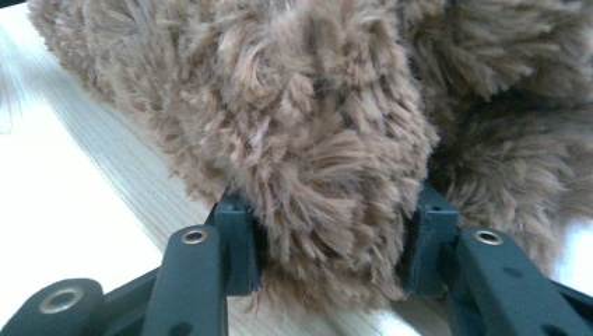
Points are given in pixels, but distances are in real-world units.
The point at (25, 175) to the point at (299, 185), how far? No need to be exact.
Straight line: 19cm.
Guess how far the point at (494, 97) is from the lens. No need to be exact.
It's 8cm away.
Straight-line distance, the point at (167, 224) to the bear @ (322, 168)? No need to be exact.
Just about 11cm.
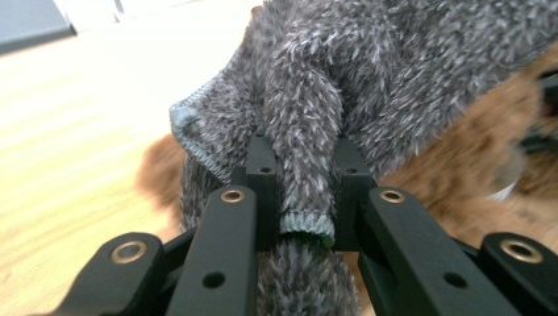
The grey garment @ (395, 65) to the point at (140, 219), how far? No need to be exact.
Straight line: 21cm.
Guess how far the point at (321, 300) is from the lens. No need to be exact.
It's 8cm away.
Straight-line distance, the point at (238, 149) to the point at (278, 296)? No need to be exact.
Just about 5cm.
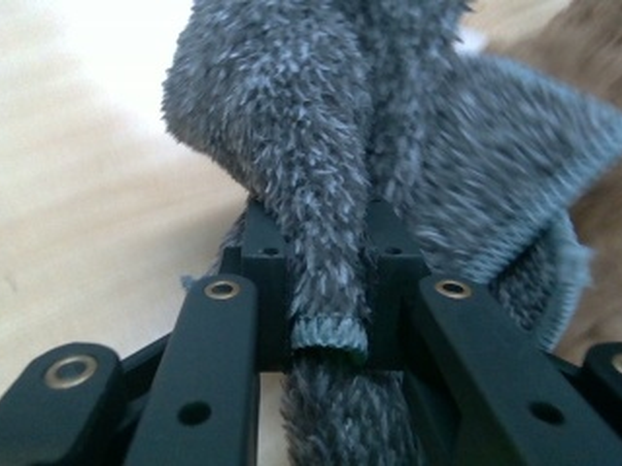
The point at (34, 138) to the grey cloth @ (333, 195), how far? No need to be exact.
Straight line: 22cm.
Guess how far the point at (554, 105) is from the lens. No need to be exact.
It's 12cm away.
Straight-line distance, the point at (502, 187) to the point at (554, 105)? No need to be exact.
Just about 3cm.
